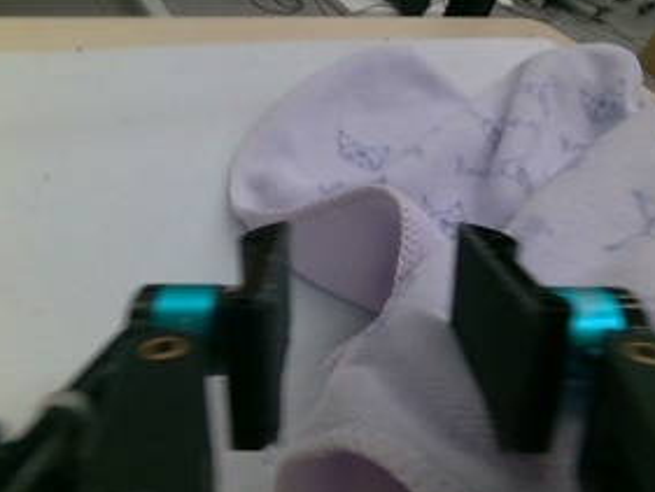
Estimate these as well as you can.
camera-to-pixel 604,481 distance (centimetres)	6.9
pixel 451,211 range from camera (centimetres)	22.9
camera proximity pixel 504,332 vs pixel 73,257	pixel 504,332
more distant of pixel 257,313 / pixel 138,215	pixel 138,215
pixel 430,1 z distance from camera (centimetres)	212.1
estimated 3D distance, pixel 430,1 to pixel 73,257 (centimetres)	227.3
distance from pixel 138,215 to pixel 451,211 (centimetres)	13.3
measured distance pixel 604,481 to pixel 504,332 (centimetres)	2.4
